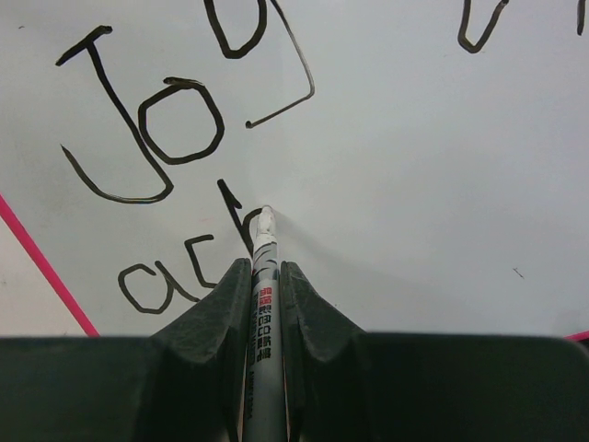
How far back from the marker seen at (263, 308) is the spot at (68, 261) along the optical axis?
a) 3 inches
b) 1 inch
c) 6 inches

a

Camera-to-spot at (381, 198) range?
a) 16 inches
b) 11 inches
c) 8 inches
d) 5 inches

c

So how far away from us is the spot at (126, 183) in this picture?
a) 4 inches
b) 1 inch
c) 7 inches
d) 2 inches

c

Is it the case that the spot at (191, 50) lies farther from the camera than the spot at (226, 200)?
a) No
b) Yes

a

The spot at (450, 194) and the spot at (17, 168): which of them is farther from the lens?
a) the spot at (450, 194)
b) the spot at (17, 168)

a

